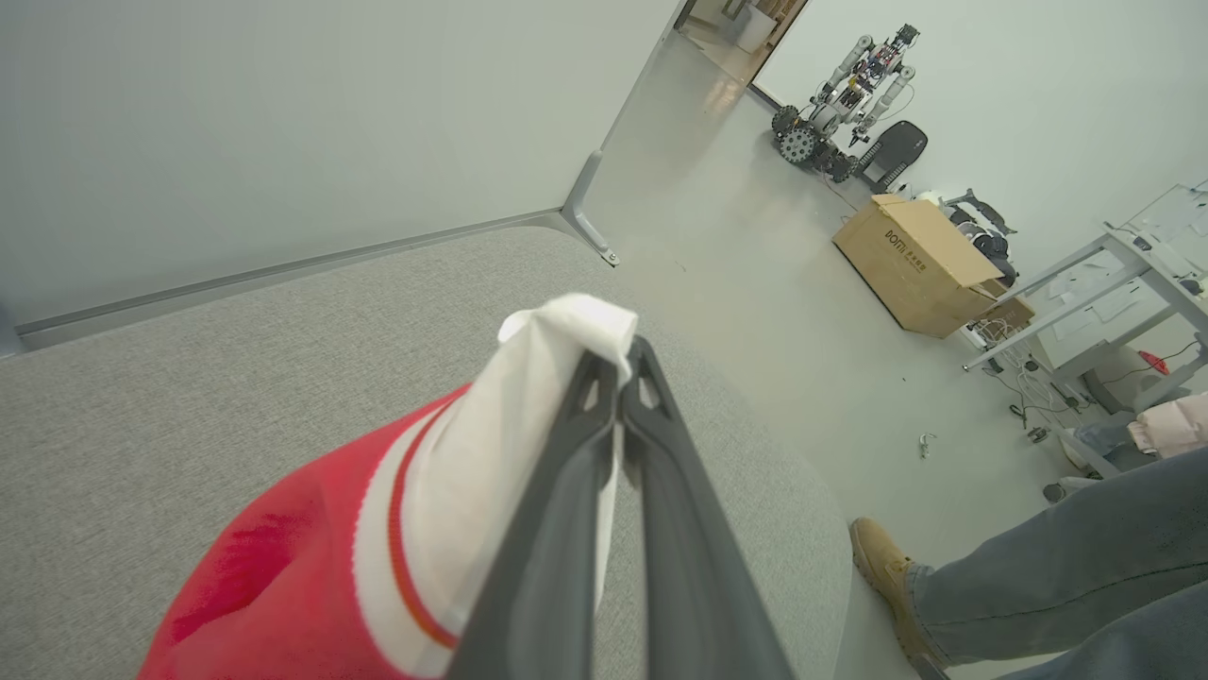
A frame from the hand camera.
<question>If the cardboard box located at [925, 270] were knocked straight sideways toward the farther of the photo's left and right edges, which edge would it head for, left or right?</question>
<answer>left</answer>
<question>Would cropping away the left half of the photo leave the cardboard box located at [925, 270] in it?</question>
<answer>yes</answer>
